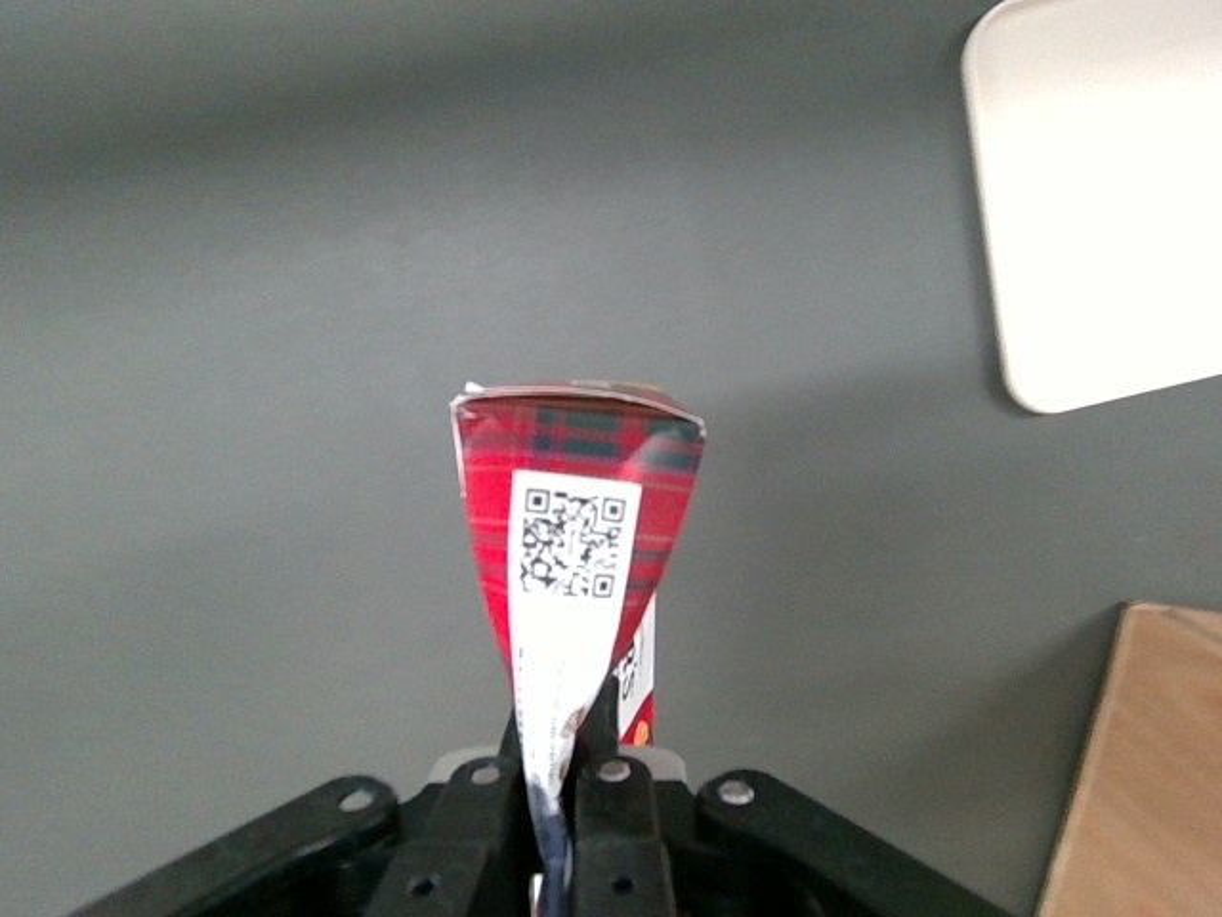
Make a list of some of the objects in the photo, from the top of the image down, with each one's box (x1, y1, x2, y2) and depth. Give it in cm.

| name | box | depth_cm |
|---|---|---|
| white tray | [962, 0, 1222, 413] | 47.5 |
| wooden board | [1039, 604, 1222, 917] | 50.9 |

